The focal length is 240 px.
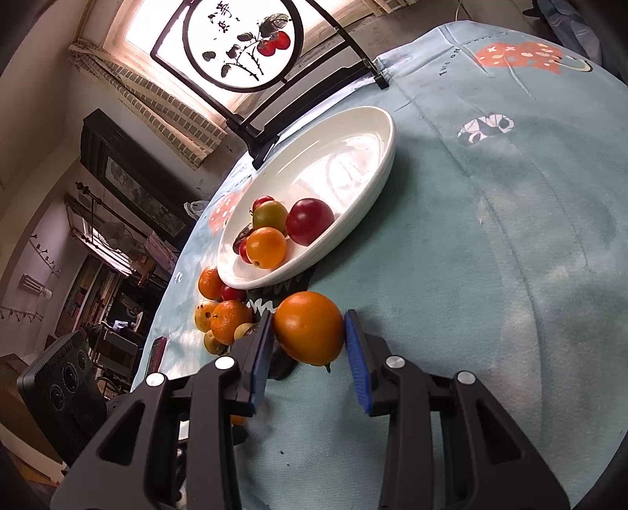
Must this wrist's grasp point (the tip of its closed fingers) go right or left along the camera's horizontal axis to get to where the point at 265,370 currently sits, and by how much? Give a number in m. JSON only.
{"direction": "left", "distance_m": 0.020}

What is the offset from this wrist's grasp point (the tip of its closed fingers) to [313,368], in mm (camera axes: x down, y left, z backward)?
(37, -1, -17)

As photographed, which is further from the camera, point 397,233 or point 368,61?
point 368,61

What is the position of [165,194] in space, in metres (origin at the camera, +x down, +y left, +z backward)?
(-0.439, 1.042, -1.464)

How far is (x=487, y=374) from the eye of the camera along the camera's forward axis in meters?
0.075

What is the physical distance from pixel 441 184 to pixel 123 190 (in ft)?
7.008

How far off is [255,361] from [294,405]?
8.0 centimetres

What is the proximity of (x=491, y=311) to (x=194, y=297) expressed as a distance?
407 mm

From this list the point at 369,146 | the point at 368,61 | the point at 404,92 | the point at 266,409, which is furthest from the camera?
the point at 368,61

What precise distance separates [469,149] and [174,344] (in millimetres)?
456

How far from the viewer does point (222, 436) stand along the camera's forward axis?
0.047m

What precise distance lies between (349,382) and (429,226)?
10.7 centimetres

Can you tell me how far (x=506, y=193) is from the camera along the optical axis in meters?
0.104

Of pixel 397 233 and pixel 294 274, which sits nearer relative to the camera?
pixel 397 233

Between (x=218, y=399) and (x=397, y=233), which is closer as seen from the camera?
(x=218, y=399)

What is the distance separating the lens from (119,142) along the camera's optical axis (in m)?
1.162

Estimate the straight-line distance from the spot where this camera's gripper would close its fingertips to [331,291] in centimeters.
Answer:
4.6

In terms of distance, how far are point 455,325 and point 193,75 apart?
720 millimetres

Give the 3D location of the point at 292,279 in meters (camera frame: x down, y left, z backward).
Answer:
(0.021, 0.017, -0.212)

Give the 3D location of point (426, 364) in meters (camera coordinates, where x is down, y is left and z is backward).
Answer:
(0.052, -0.056, -0.099)

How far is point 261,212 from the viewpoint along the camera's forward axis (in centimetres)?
24.2

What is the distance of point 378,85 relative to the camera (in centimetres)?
34.5

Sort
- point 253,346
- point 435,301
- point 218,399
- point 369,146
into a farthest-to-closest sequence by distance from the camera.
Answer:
point 369,146, point 435,301, point 253,346, point 218,399

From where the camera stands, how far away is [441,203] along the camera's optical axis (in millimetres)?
142

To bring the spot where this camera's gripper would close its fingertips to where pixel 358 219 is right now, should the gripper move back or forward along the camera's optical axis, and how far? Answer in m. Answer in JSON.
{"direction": "forward", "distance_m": 0.038}

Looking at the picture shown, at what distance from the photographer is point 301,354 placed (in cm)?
11.1

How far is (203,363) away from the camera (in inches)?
9.74
